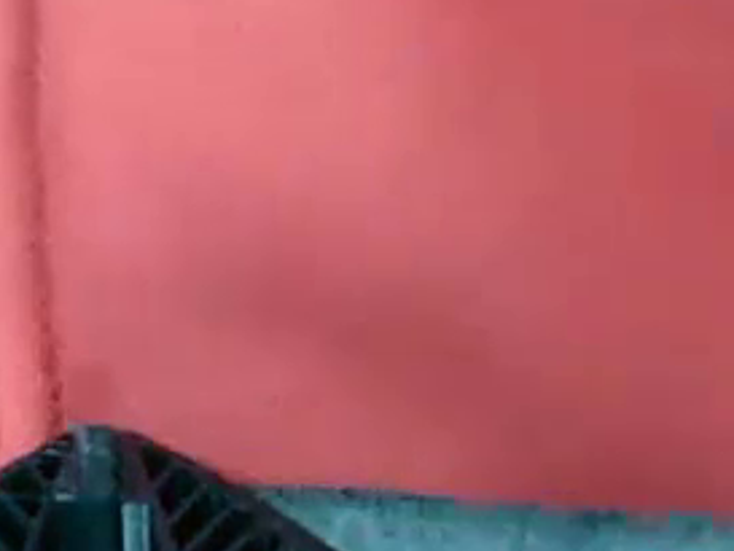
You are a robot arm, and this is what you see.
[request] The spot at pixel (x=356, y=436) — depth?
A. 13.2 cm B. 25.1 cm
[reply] A
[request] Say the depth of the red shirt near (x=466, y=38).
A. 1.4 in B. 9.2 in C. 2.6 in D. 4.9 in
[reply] D
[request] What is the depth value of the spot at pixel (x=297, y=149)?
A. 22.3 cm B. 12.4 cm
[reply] B
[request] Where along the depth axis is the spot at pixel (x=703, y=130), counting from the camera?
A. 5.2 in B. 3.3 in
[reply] A
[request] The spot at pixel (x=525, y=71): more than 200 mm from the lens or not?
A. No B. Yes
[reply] A
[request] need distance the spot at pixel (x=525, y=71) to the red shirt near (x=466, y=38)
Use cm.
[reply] 0.7 cm.
